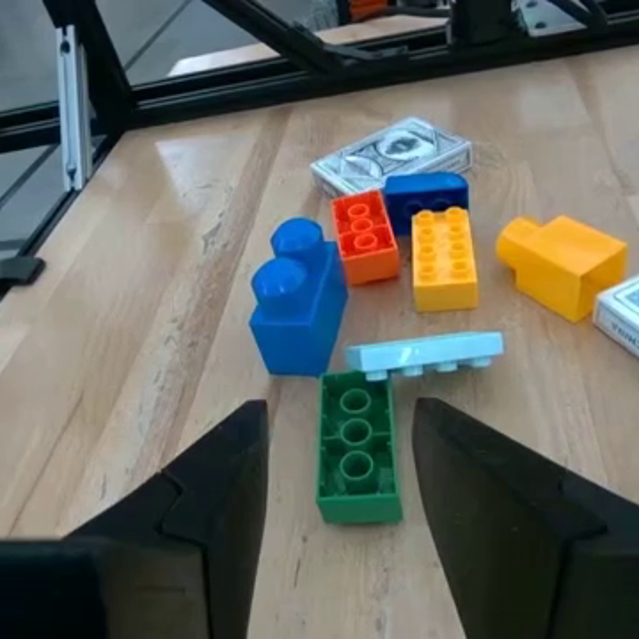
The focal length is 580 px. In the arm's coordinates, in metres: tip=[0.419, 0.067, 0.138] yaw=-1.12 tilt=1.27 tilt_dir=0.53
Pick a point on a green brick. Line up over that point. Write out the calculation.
Green brick: at (355, 446)
Going straight down, the gripper lands: below the picture
Offset right in the picture ≈ -0.006 m
Offset up in the picture ≈ 0.076 m
Picture right, in the arm's axes = (cos(yaw), sin(yaw)) = (cos(-1.12), sin(-1.12)) = (0.436, -0.900)
Picture up, in the arm's axes = (-sin(yaw), cos(yaw)) = (0.900, 0.436)
Move = offset right × picture right + offset up × picture up = -0.006 × (0.436, -0.900) + 0.076 × (0.900, 0.436) = (0.066, 0.039) m
Target = tip + move = (0.419, 0.067) + (0.066, 0.039) = (0.485, 0.106) m
Distance to move = √(0.066² + 0.039²) = 0.077 m
Lined up before moving (within 0.02 m)? 0.077 ≥ 0.02, so no
